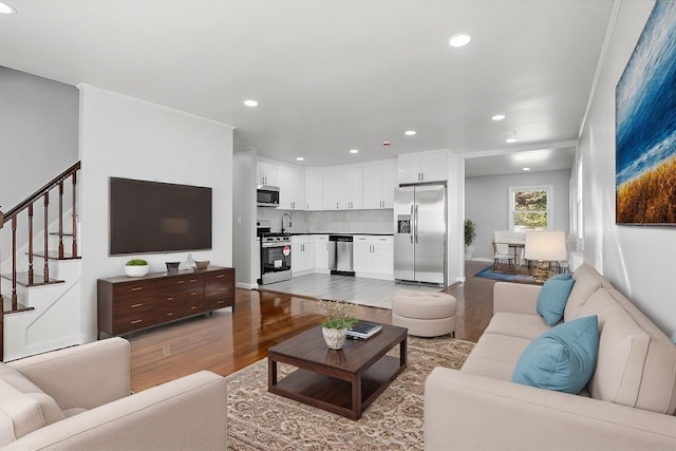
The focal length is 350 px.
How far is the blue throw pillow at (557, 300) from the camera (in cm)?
249.6
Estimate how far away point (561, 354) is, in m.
1.303
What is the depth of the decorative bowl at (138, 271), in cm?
368.6
